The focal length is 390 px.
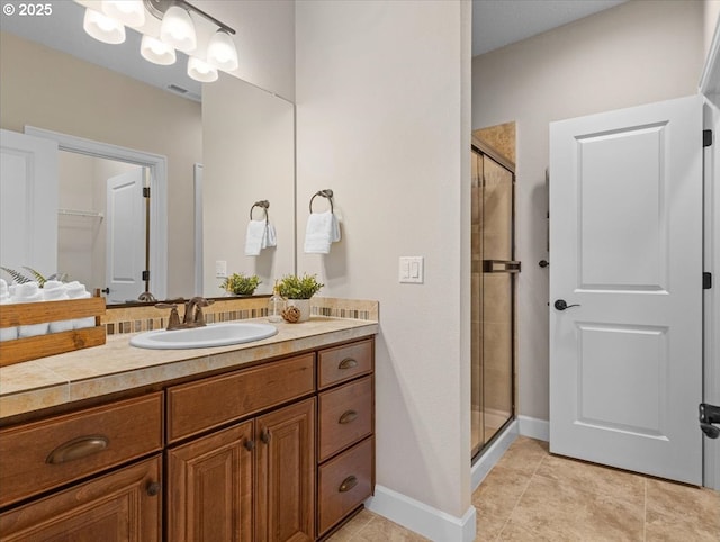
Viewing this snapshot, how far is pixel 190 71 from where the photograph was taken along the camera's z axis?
5.71 ft

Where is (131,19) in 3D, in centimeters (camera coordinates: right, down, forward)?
(-87, -96, 149)

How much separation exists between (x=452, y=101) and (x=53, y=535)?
182 centimetres

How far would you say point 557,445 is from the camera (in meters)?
2.38

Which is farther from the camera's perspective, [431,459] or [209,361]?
[431,459]

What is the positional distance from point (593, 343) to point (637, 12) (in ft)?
6.50

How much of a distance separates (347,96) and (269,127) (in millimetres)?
454

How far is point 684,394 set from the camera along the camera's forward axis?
2.05 meters

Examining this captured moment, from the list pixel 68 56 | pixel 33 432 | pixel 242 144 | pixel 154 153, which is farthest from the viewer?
pixel 242 144

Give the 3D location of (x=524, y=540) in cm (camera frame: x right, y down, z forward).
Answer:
(69, 112, 163)

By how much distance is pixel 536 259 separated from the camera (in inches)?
105

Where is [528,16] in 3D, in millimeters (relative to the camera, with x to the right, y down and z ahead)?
(1078, -1633, 2504)

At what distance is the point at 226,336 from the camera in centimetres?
164

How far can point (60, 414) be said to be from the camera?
0.85 metres

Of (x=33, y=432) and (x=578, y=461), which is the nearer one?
(x=33, y=432)

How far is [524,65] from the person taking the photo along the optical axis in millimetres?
2736

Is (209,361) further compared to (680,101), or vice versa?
(680,101)

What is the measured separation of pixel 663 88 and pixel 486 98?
1.06 m

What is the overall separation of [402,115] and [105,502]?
170 cm

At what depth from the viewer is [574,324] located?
2.35 meters

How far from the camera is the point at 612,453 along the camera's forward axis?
87.7 inches

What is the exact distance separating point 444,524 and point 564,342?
4.33 ft

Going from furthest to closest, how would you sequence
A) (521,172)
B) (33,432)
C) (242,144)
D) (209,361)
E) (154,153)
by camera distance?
1. (521,172)
2. (242,144)
3. (154,153)
4. (209,361)
5. (33,432)
